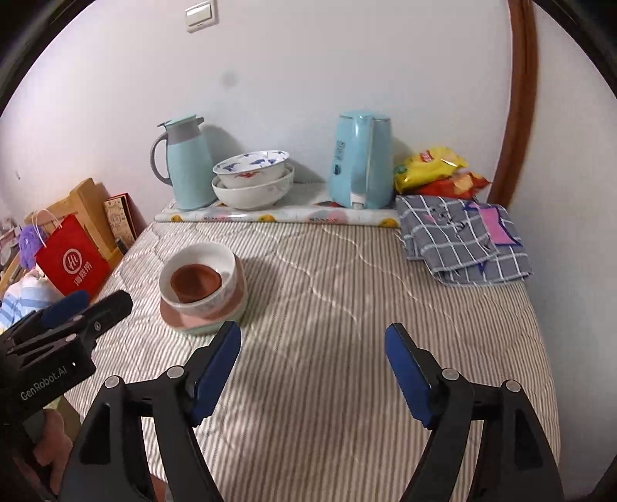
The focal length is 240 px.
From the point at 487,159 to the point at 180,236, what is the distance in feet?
2.715

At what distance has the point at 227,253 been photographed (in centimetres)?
32.5

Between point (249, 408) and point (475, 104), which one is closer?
point (249, 408)

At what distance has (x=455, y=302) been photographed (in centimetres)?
32.6

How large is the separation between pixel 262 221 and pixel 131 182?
0.622m

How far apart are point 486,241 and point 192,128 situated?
2.236ft

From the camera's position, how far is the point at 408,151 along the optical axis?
0.527m

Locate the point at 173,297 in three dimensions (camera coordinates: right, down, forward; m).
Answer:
(-0.192, 0.047, 0.283)

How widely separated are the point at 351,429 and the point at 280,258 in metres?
0.297

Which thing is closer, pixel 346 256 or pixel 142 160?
pixel 346 256

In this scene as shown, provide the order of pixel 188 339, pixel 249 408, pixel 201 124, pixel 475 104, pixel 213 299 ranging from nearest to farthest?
pixel 249 408, pixel 213 299, pixel 188 339, pixel 475 104, pixel 201 124

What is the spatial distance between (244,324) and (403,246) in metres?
0.309

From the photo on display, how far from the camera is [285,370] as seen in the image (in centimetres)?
27.5

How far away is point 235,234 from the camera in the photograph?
0.471 metres

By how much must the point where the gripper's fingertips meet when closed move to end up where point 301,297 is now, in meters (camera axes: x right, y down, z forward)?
(-0.019, 0.015, 0.227)

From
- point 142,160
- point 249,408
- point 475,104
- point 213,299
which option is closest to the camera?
point 249,408

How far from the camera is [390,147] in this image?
42.0 centimetres

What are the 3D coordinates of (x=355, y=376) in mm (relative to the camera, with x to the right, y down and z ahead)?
(52, 139, 266)

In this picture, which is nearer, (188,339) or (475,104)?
(188,339)

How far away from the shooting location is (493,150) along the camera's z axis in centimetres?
46.5

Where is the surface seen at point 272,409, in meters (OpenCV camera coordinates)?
(-0.048, 0.174, 0.241)

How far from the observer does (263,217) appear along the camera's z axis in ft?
1.562

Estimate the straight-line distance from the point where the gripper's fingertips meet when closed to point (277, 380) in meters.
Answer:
0.180

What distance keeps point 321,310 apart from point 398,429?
0.644ft

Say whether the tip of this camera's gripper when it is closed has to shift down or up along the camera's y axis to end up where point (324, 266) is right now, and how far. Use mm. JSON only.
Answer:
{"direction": "up", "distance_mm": 31}

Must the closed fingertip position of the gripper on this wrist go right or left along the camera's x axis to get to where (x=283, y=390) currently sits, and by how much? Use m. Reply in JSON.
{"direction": "left", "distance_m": 0.037}

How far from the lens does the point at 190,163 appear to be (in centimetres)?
47.9
